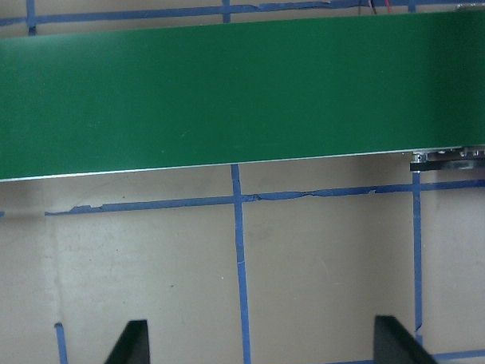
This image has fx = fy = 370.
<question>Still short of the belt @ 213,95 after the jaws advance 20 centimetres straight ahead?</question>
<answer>yes</answer>
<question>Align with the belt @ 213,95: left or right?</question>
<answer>left</answer>
